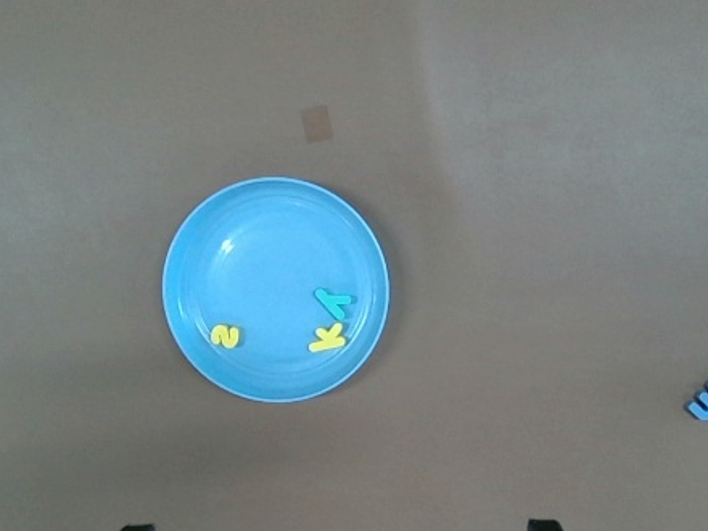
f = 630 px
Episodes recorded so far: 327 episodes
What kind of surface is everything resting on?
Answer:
It is a plain, flat, brownish-grey surface.
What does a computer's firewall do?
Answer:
It blocks unwanted network traffic.
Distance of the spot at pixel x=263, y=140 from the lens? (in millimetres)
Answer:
566
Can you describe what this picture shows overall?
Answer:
A round blue plate sits on a plain brownish surface, with a few small colourful letter-like pieces on it. Another blue piece is partly visible at the right edge, and two dark shapes poke in at the bottom edge. There is also a small brown square patch above the plate.
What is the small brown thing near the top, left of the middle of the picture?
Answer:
It is a small, flat, brown square patch that looks like a piece of tape.
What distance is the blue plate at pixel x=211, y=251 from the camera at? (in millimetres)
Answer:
567
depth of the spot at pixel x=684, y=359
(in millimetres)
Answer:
560
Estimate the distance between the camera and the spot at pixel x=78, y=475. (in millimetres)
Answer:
595
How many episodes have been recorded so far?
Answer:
327 episodes
